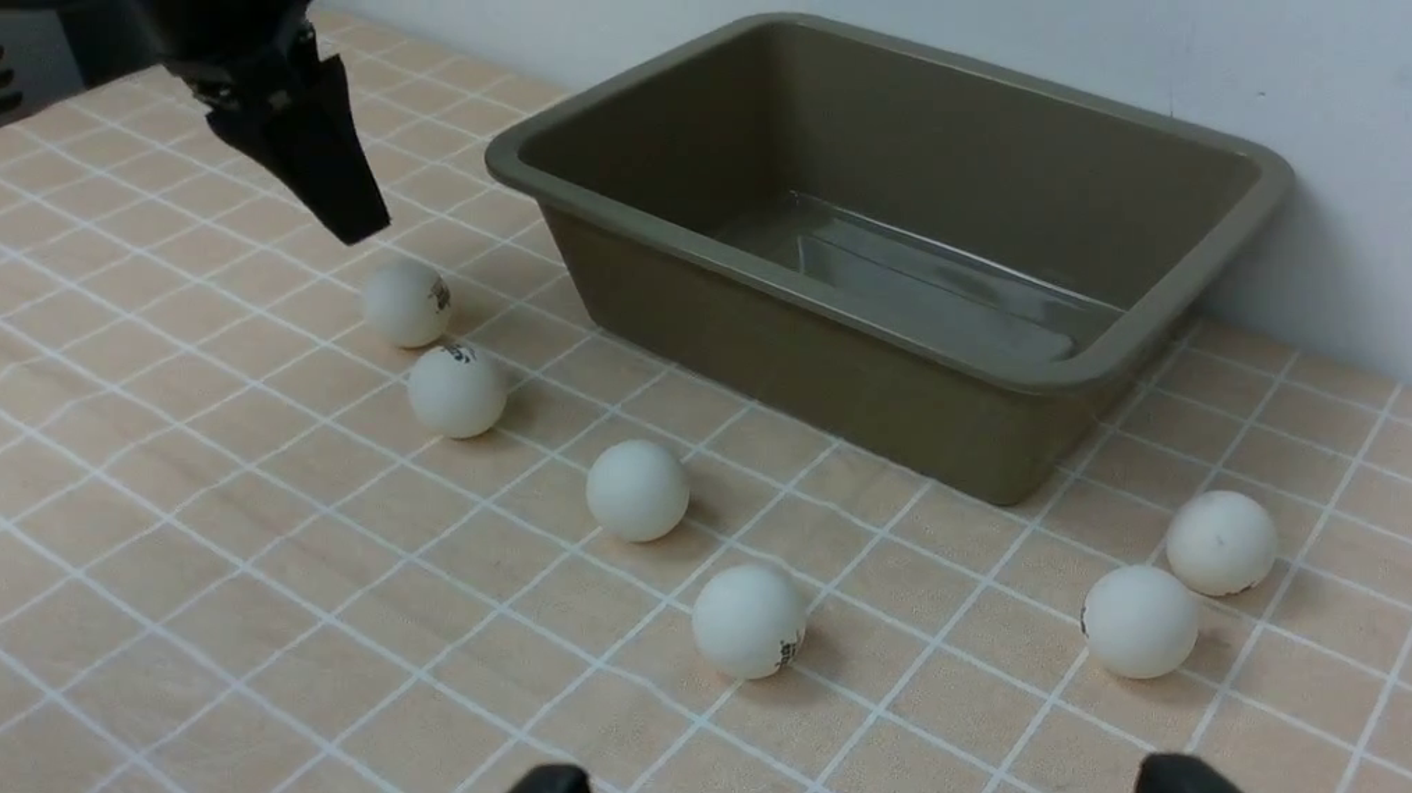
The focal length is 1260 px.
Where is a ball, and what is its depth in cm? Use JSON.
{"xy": [1142, 610], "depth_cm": 42.9}
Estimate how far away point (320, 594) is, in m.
0.477
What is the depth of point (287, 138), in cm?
48.8
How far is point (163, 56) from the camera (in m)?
0.475
